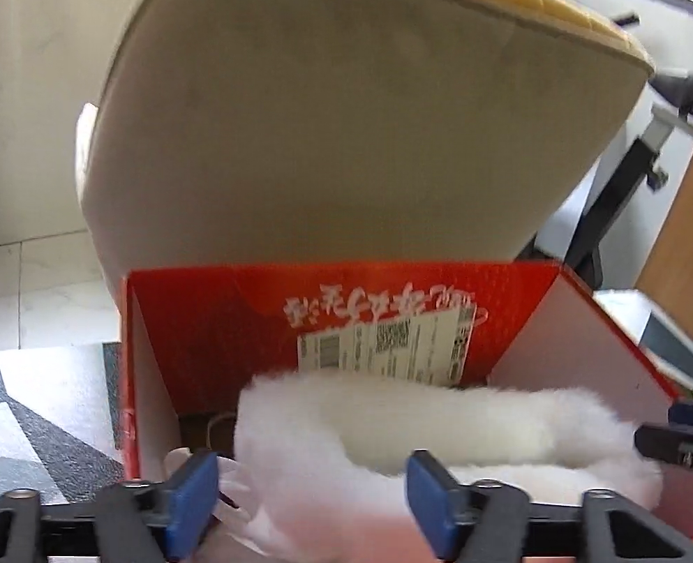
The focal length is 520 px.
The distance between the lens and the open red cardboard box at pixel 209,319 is 0.298 m.
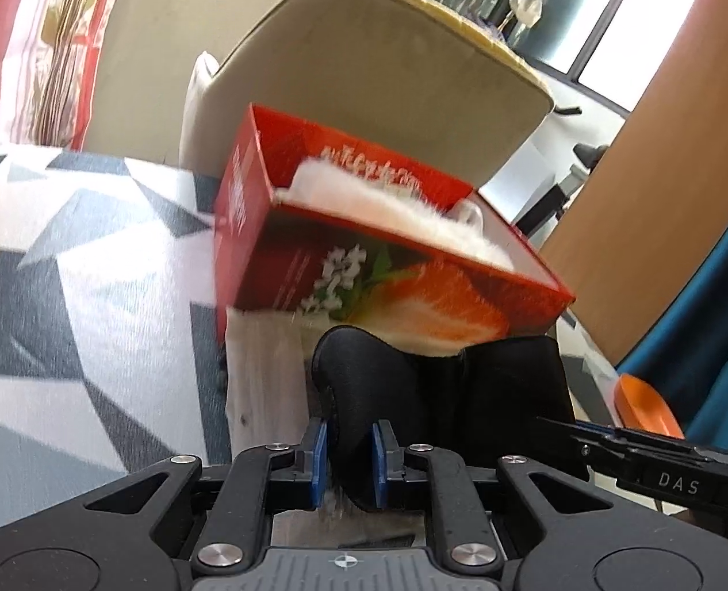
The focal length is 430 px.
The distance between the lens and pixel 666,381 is 0.617 m.
